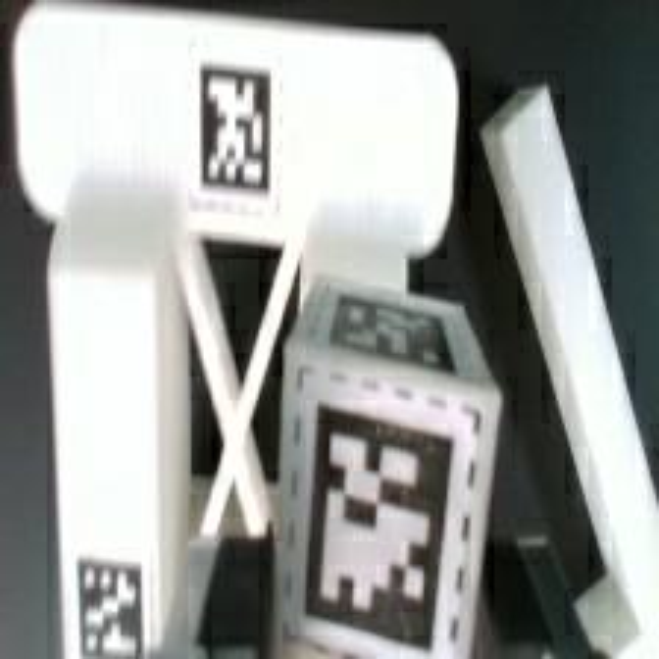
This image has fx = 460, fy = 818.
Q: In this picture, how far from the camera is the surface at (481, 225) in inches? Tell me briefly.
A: About 8.8 inches from the camera.
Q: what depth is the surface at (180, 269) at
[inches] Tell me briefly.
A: It's roughly 6.4 inches from the lens.
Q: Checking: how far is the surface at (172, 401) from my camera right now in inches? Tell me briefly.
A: Depth: 6.1 inches.
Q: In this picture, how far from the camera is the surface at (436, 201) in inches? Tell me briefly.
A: Estimated at 6.3 inches.
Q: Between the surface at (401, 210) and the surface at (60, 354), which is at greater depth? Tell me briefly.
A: I think the surface at (401, 210).
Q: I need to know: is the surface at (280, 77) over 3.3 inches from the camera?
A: Yes.
